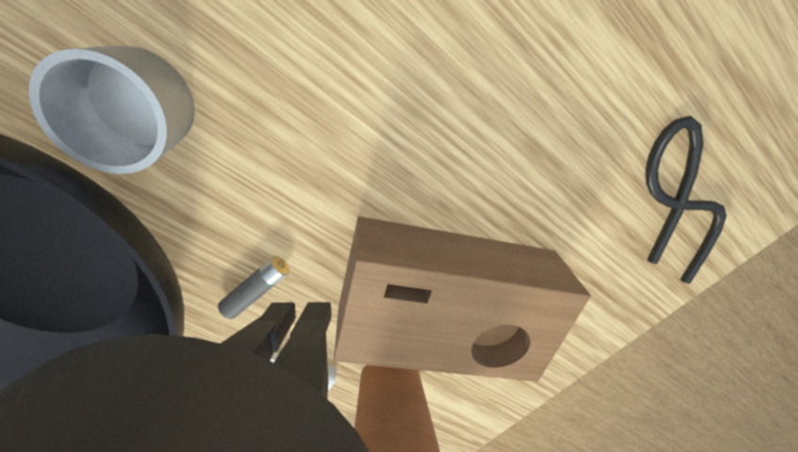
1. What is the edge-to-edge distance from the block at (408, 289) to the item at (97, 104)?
9.6 cm
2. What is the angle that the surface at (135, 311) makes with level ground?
25°
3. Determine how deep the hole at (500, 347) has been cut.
1.7 cm
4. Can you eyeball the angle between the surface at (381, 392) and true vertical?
5°
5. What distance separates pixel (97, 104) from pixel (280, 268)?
11.9 cm
